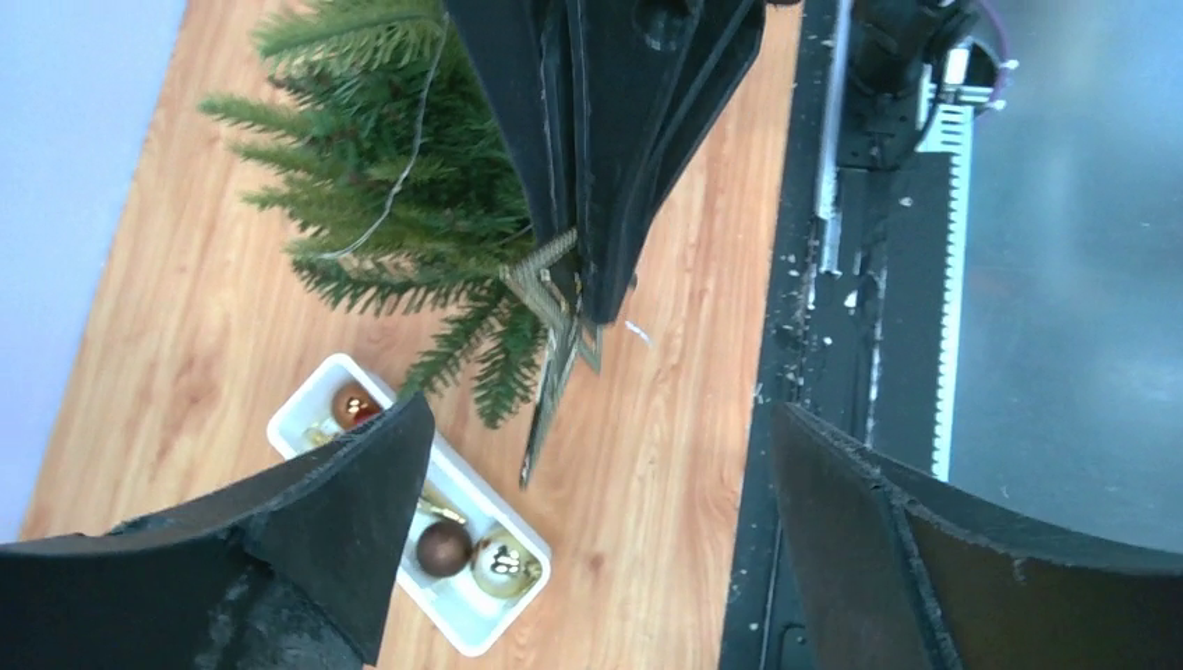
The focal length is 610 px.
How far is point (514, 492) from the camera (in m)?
0.552
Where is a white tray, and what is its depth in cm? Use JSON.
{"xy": [470, 614], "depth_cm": 50.8}
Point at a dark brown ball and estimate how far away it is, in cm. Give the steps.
Pixel: (445, 540)
Endpoints: (419, 561), (469, 536)
Size in pixels = √((469 − 419)² + (561 − 536)²) = 56 px
Real size ≈ 4.5 cm
Depth = focal length × real size / size in pixels = 610 × 4.5 / 56 = 49.0 cm
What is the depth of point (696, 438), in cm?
54.0
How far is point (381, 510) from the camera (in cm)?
11.7
